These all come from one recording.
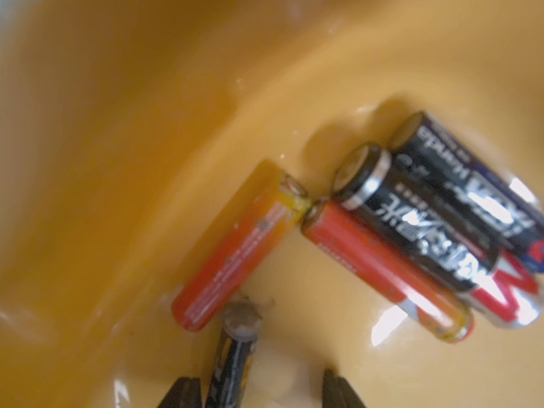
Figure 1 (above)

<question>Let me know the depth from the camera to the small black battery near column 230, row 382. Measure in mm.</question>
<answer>89</answer>
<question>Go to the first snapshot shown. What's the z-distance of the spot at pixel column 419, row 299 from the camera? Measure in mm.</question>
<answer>79</answer>
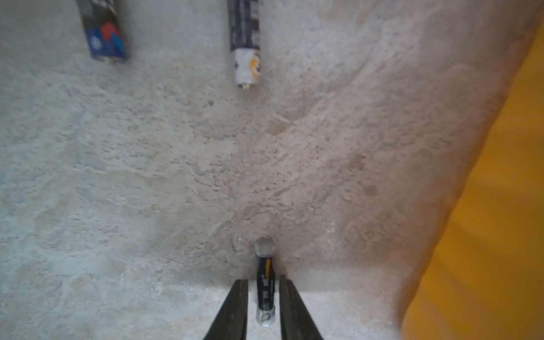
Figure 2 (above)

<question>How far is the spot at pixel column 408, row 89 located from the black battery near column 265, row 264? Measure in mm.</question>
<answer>84</answer>
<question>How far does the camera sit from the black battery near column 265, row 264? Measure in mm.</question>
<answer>85</answer>
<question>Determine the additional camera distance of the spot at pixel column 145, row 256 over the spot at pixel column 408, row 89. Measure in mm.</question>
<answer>27</answer>
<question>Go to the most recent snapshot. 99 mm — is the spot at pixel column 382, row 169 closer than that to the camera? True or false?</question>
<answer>true</answer>
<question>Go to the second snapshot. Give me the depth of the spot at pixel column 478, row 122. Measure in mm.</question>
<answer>67</answer>
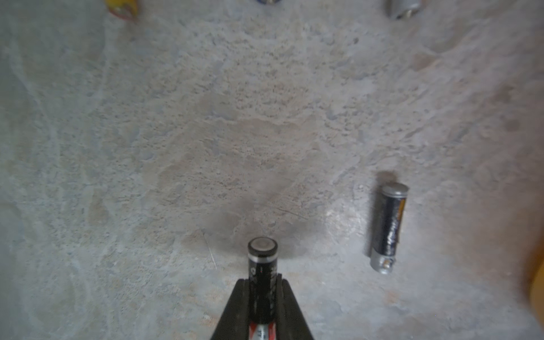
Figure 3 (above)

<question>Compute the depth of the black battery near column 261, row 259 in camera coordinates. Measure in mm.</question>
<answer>81</answer>
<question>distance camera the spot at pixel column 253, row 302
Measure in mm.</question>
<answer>84</answer>
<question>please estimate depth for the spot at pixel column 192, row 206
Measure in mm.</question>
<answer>101</answer>
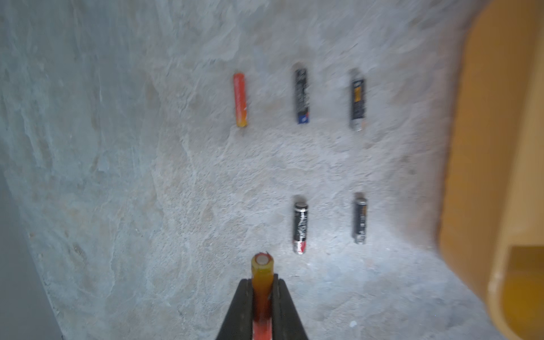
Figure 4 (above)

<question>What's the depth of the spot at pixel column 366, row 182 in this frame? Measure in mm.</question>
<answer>179</answer>
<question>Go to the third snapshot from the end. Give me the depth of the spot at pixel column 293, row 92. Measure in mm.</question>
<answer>68</answer>
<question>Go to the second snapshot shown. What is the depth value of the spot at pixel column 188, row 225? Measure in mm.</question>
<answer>86</answer>
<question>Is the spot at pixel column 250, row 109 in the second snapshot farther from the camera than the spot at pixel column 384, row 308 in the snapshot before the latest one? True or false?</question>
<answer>false</answer>
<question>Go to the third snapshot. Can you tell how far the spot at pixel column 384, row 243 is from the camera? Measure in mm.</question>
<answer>87</answer>
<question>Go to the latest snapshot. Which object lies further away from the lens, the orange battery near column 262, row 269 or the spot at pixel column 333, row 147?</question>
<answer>spot at pixel column 333, row 147</answer>
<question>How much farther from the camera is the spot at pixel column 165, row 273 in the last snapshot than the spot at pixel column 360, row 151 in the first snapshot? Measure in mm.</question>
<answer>162</answer>
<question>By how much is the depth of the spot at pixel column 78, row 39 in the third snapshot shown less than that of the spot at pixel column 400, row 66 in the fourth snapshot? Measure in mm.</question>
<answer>76</answer>
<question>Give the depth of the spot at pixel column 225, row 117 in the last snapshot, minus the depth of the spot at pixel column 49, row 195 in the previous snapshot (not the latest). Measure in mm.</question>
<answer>77</answer>
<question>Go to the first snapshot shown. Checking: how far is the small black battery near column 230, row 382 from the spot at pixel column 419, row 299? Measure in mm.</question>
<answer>52</answer>
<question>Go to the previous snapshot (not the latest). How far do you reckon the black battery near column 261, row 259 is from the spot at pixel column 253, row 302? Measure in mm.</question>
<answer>19</answer>
